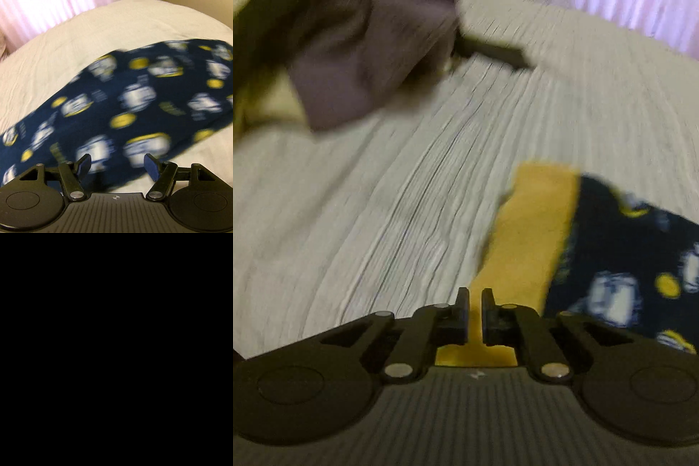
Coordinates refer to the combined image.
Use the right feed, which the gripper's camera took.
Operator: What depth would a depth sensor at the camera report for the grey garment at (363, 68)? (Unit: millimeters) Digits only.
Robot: 235
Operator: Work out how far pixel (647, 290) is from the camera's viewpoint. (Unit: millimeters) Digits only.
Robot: 191
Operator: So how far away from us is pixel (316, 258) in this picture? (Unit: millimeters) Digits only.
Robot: 213
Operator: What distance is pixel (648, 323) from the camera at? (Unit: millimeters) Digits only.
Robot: 178
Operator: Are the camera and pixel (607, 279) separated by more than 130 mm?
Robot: yes
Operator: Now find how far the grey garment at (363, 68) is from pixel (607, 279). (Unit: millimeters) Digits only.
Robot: 319
